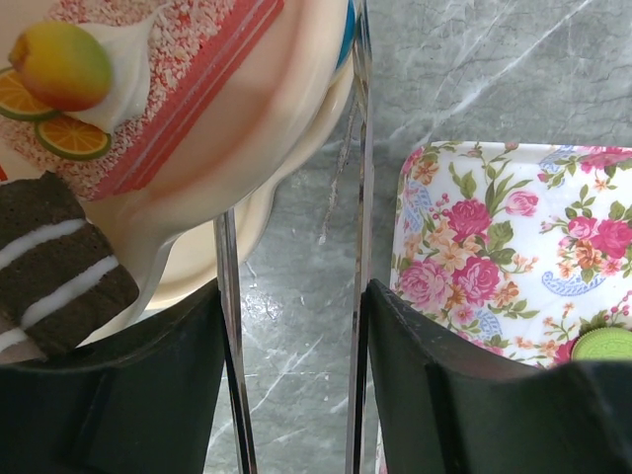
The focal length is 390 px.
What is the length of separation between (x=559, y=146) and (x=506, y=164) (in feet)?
0.094

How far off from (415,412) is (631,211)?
0.797 feet

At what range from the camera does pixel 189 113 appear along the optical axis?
0.098 meters

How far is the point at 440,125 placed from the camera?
23.1 centimetres

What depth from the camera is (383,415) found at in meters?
0.111

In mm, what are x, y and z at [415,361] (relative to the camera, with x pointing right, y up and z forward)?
(20, -24, 76)

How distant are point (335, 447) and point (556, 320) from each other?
17.3cm

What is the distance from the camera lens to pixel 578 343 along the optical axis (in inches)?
9.76

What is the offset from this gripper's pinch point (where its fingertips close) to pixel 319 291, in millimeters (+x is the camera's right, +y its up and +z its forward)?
(9, -16, 103)

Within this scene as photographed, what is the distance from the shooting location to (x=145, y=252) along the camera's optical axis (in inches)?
4.27

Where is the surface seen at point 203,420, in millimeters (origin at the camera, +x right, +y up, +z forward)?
(-32, -53, 112)

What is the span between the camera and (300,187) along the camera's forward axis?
9.43 inches

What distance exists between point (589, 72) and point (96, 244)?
0.887ft

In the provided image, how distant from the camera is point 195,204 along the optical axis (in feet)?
0.349

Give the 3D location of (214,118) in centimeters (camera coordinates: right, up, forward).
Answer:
(-2.6, 3.1, 10.0)

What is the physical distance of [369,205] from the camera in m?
0.240

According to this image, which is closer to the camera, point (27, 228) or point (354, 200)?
point (27, 228)

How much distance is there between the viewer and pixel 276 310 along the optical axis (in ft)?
0.836

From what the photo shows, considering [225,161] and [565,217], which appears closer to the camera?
[225,161]

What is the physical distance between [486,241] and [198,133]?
0.198 meters

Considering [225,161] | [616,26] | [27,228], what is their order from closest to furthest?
[27,228] < [225,161] < [616,26]

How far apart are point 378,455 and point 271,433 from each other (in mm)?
76

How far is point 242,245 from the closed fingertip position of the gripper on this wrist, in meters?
0.092

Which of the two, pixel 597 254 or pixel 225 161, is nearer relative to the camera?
pixel 225 161

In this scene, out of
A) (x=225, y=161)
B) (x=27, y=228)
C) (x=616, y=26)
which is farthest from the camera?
(x=616, y=26)

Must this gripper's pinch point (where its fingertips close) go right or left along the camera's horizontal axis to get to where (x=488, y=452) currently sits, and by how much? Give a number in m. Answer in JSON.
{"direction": "right", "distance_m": 0.030}

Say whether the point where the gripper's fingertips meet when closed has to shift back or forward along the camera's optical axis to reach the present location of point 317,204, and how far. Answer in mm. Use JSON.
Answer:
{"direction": "forward", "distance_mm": 92}
